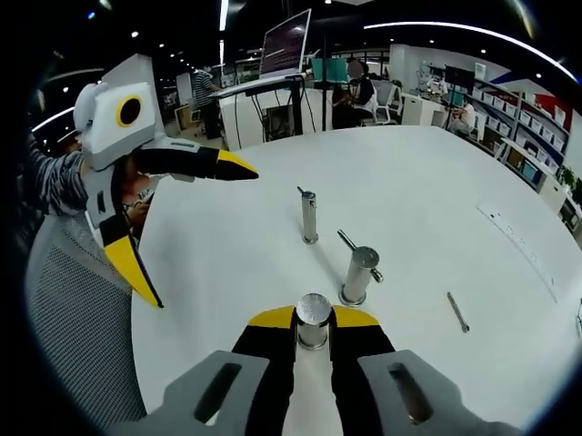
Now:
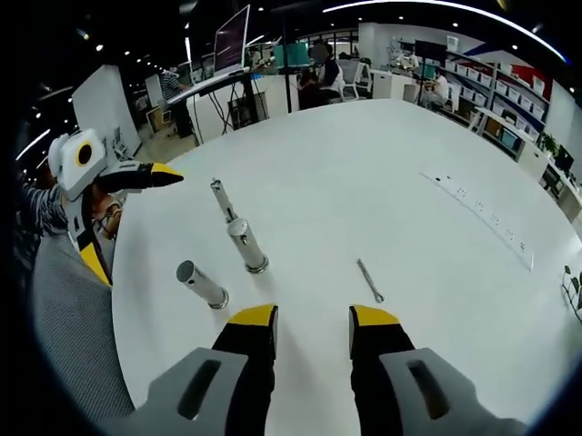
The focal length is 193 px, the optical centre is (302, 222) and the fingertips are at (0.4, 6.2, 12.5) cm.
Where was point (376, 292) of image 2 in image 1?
[462, 322]
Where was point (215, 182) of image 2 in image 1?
[306, 193]
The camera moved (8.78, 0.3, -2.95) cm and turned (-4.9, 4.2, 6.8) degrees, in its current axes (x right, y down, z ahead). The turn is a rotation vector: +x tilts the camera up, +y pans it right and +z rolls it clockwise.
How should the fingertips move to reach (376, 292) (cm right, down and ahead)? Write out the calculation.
Match in image 1: (462, 322)
Lens distortion: too large to triangulate
Estimated depth ≈ 17.1 cm
Right of the camera ≈ 7.2 cm
Down from the camera ≈ 6.9 cm
Offset = (right, down, depth) − fingertips = (7.2, 6.9, 17.1) − (0.4, 6.2, 12.5) = (6.8, 0.7, 4.6) cm
Between the fingers? no
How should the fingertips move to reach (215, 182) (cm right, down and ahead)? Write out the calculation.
Match in image 1: (306, 193)
Lens distortion: too large to triangulate
Estimated depth ≈ 20.7 cm
Right of the camera ≈ -10.3 cm
Down from the camera ≈ -4.7 cm
Offset = (right, down, depth) − fingertips = (-10.3, -4.7, 20.7) − (0.4, 6.2, 12.5) = (-10.7, -10.9, 8.2) cm
Between the fingers? no
